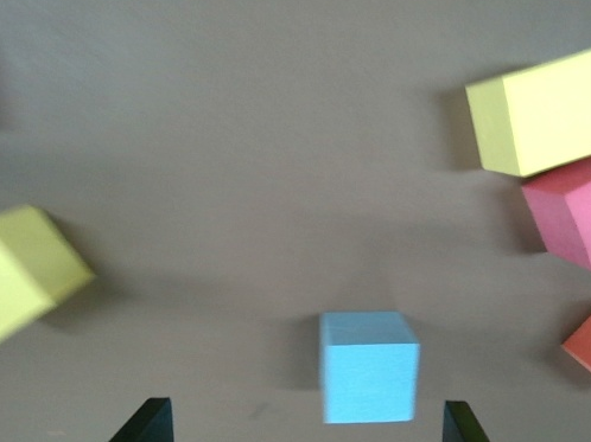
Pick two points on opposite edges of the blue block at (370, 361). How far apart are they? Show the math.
Physical span: about 8.0 cm
Opposite edges: (370, 312), (370, 422)
Span in pixels = 422 - 312 = 110 px
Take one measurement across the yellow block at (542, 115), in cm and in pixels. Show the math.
Physical span: about 5.9 cm
Opposite edges: (529, 69), (557, 165)
Span in pixels = sqrt((557 - 529)^2 + (165 - 69)^2) = 100 px
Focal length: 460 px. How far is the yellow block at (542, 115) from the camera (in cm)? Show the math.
Depth = focal length * physical span / span in pixels = 460 * 5.9 / 100 = 27.1 cm
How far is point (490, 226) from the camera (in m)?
0.352
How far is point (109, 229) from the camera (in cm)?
32.9
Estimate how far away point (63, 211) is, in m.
0.324
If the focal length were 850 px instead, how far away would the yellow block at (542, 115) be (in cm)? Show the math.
Depth = focal length * physical span / span in pixels = 850 * 5.9 / 100 = 50.1 cm
